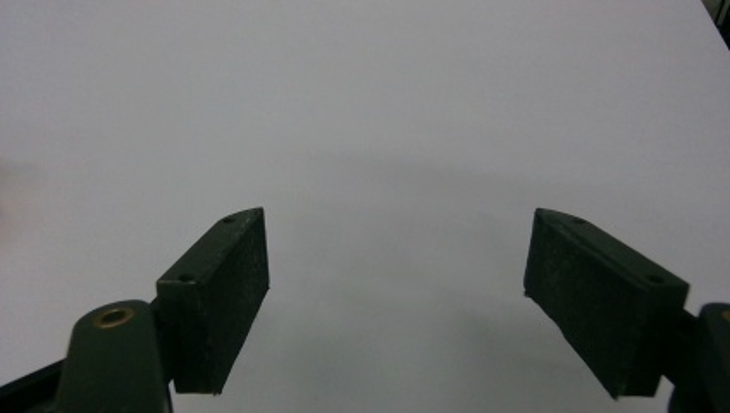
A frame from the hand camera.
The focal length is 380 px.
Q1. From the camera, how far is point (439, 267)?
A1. roughly 13.1 cm

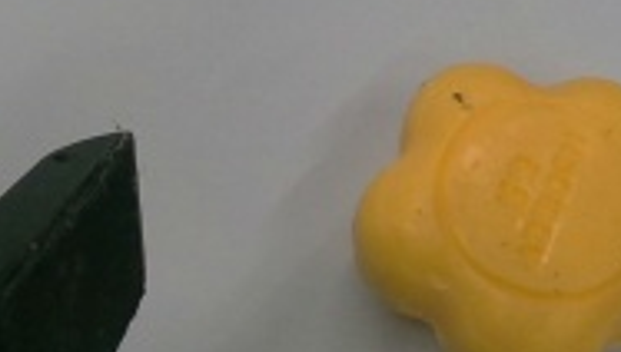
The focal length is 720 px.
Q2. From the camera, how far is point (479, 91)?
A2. roughly 13.9 cm

